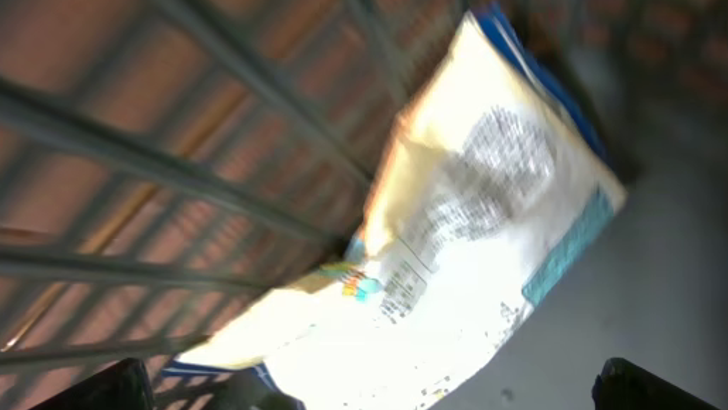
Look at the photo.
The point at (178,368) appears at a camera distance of 8.1 inches.
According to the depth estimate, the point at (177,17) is 3.9 inches from the camera.
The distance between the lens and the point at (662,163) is 9.2 inches.
